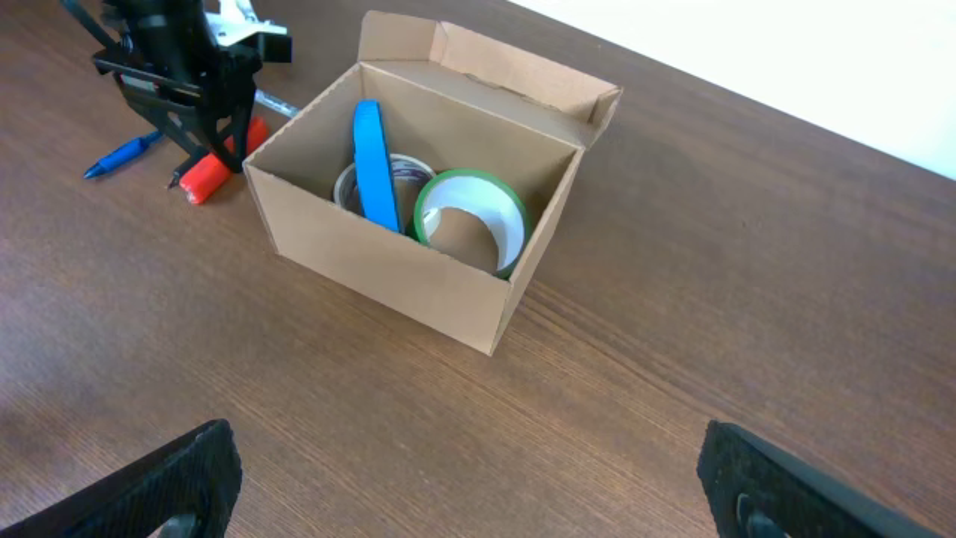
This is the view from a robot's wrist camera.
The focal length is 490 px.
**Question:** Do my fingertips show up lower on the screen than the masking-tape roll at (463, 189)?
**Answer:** Yes.

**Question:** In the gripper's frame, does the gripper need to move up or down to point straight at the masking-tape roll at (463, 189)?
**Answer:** Down.

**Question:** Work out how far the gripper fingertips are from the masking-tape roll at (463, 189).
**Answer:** About 29.7 centimeters.

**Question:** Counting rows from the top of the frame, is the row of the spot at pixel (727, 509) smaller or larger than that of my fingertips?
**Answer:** Larger.

